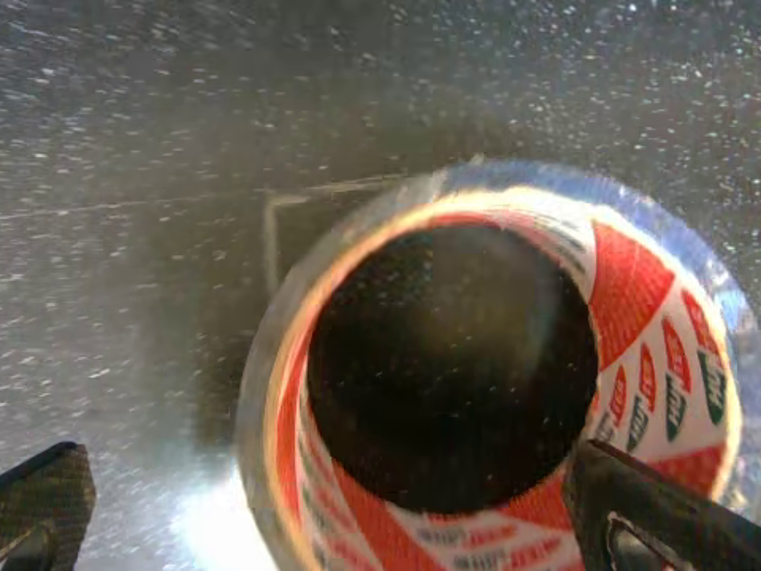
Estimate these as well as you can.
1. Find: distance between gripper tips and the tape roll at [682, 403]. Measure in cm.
6.3 centimeters away.
